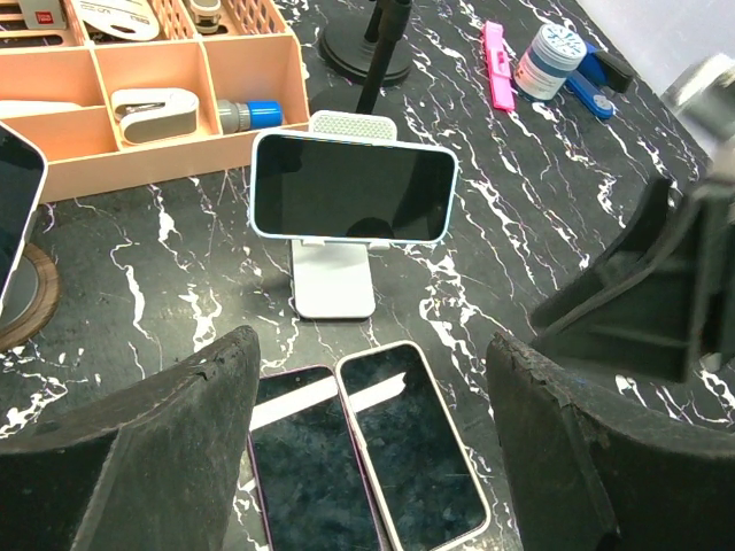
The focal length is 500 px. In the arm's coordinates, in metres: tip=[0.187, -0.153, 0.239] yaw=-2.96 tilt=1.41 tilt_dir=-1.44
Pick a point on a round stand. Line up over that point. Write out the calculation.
Round stand: pixel (31, 303)
Where the gripper would land: (282, 467)
Error right in the image ≈ -0.182 m
Error up in the image ≈ 0.098 m
Image right, in the arm's axes = (cos(yaw), sin(yaw)) = (cos(-2.96), sin(-2.96)) = (-0.984, -0.181)
Image up, in the arm's axes = (-sin(yaw), cos(yaw)) = (0.181, -0.984)
Move = error right × image right + error up × image up = -0.182 × (-0.984, -0.181) + 0.098 × (0.181, -0.984) = (0.197, -0.063) m
Goal = tip + move = (0.187, -0.153) + (0.197, -0.063) = (0.384, -0.216) m
Length of the move = √(0.197² + (-0.063)²) = 0.207 m
Lined up already (within 0.02 m)? 0.207 ≥ 0.02, so no
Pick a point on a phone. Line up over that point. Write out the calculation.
Phone: pixel (419, 471)
Where the gripper would land: (282, 467)
Error right in the image ≈ 0.098 m
Error up in the image ≈ 0.001 m
Image right, in the arm's axes = (cos(yaw), sin(yaw)) = (cos(-2.96), sin(-2.96)) = (-0.984, -0.181)
Image up, in the arm's axes = (-sin(yaw), cos(yaw)) = (0.181, -0.984)
Move = error right × image right + error up × image up = 0.098 × (-0.984, -0.181) + 0.001 × (0.181, -0.984) = (-0.096, -0.019) m
Goal = tip + move = (0.187, -0.153) + (-0.096, -0.019) = (0.091, -0.172) m
Length of the move = √((-0.096)² + (-0.019)²) = 0.098 m
Lined up already (within 0.02 m)? 0.098 ≥ 0.02, so no
